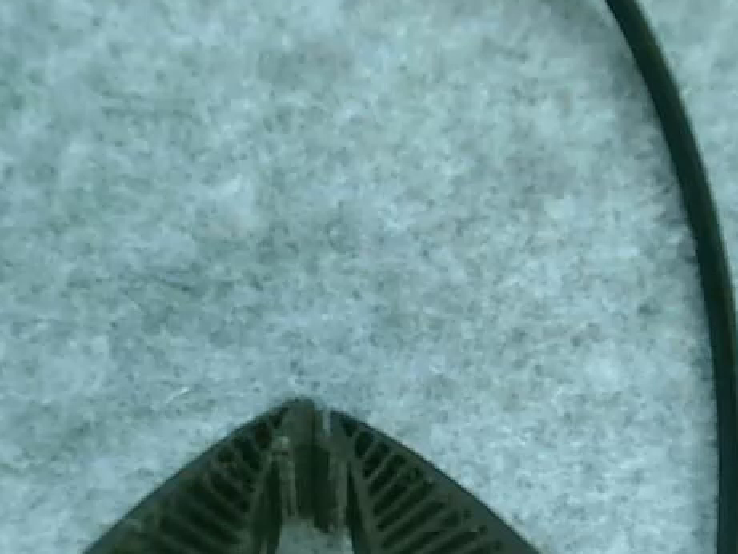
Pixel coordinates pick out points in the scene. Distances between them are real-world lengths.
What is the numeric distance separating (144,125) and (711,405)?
10.1 cm

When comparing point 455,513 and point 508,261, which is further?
point 508,261

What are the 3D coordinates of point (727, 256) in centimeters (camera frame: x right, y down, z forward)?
(5.7, -0.3, 11.4)

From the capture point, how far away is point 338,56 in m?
0.108

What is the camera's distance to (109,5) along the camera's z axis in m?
0.106

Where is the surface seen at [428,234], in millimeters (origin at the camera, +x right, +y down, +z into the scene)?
(9, -7, 113)

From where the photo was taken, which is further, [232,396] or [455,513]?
[232,396]

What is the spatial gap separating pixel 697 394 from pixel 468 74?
6.4 centimetres

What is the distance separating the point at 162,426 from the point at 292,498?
25 mm

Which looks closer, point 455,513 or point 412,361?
point 455,513

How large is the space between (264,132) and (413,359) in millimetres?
42

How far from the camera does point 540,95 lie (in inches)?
4.35

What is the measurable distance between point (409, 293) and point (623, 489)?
49 millimetres

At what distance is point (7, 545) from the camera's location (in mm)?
117

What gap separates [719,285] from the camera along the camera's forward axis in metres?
0.114

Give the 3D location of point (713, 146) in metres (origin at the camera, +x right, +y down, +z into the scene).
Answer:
(0.053, -0.020, 0.112)

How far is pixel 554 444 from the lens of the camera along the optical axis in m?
0.118

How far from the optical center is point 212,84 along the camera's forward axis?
0.355 ft

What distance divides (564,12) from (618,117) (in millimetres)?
18

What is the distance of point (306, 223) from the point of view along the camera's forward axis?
4.39 inches

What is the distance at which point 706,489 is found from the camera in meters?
0.121
